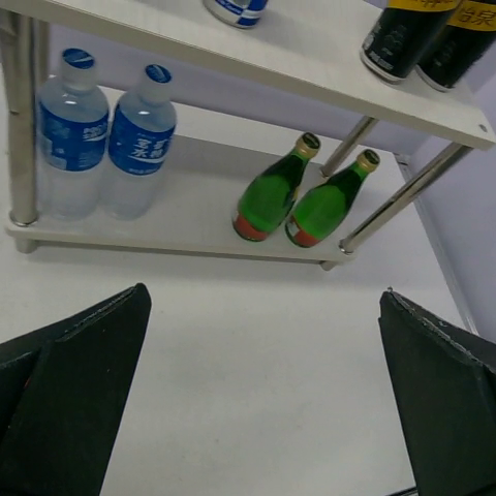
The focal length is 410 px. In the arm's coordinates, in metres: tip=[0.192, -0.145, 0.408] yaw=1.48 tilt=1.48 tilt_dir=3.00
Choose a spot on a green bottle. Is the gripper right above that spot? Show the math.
Green bottle: at (266, 204)
Where the gripper would land: (108, 442)
Error right in the picture ≈ 0.111 m
Error up in the picture ≈ 0.274 m
Picture right, in the arm's axes = (cos(yaw), sin(yaw)) = (cos(1.48), sin(1.48)) = (0.091, 0.996)
Picture up, in the arm's axes = (-sin(yaw), cos(yaw)) = (-0.996, 0.091)
Move = error right × picture right + error up × picture up = 0.111 × (0.091, 0.996) + 0.274 × (-0.996, 0.091) = (-0.263, 0.135) m
Goal = tip + move = (0.192, -0.145) + (-0.263, 0.135) = (-0.071, -0.010) m
Length of the move = √((-0.263)² + 0.135²) = 0.296 m
Lined up (within 0.02 m)? 0.296 ≥ 0.02, so no
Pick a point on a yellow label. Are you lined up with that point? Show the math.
Yellow label: at (474, 16)
Where the gripper would land: (108, 442)
Error right in the picture ≈ 0.202 m
Error up in the picture ≈ 0.346 m
Picture right, in the arm's axes = (cos(yaw), sin(yaw)) = (cos(1.48), sin(1.48)) = (0.091, 0.996)
Picture up, in the arm's axes = (-sin(yaw), cos(yaw)) = (-0.996, 0.091)
Move = error right × picture right + error up × picture up = 0.202 × (0.091, 0.996) + 0.346 × (-0.996, 0.091) = (-0.326, 0.233) m
Goal = tip + move = (0.192, -0.145) + (-0.326, 0.233) = (-0.134, 0.088) m
Length of the move = √((-0.326)² + 0.233²) = 0.401 m
Lined up (within 0.02 m)? 0.401 ≥ 0.02, so no
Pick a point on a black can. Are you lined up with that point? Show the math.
Black can: at (408, 25)
Where the gripper would land: (108, 442)
Error right in the picture ≈ 0.131 m
Error up in the picture ≈ 0.305 m
Picture right, in the arm's axes = (cos(yaw), sin(yaw)) = (cos(1.48), sin(1.48)) = (0.091, 0.996)
Picture up, in the arm's axes = (-sin(yaw), cos(yaw)) = (-0.996, 0.091)
Move = error right × picture right + error up × picture up = 0.131 × (0.091, 0.996) + 0.305 × (-0.996, 0.091) = (-0.292, 0.158) m
Goal = tip + move = (0.192, -0.145) + (-0.292, 0.158) = (-0.100, 0.013) m
Length of the move = √((-0.292)² + 0.158²) = 0.332 m
Lined up (within 0.02 m)? 0.332 ≥ 0.02, so no
